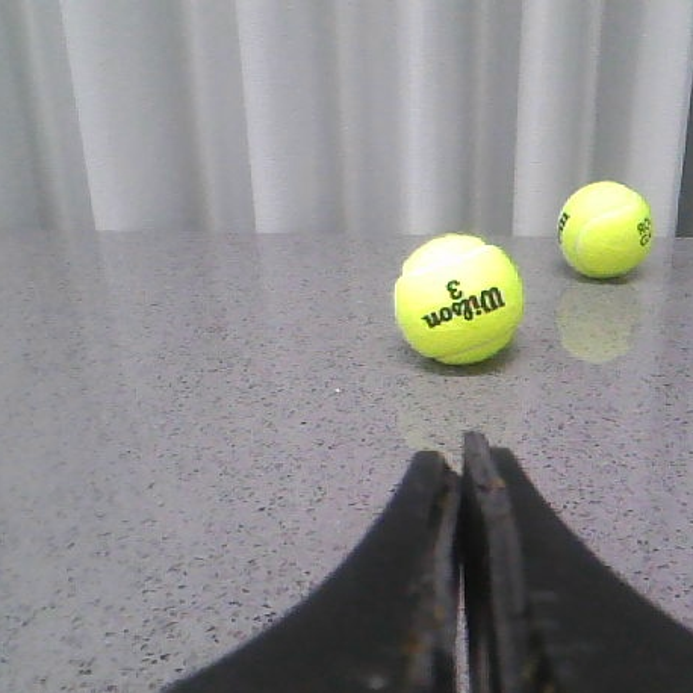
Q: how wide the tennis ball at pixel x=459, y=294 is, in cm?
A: 6.3 cm.
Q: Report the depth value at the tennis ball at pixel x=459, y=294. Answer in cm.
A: 35.1 cm.
